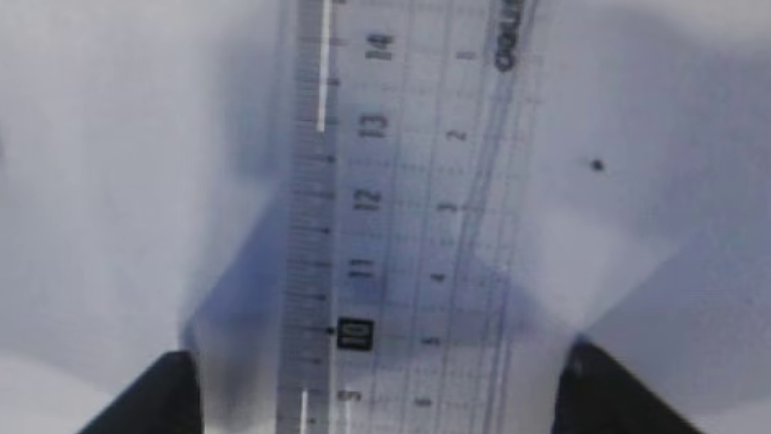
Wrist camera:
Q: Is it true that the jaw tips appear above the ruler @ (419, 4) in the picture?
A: nope
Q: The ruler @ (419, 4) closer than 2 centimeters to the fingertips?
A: nope
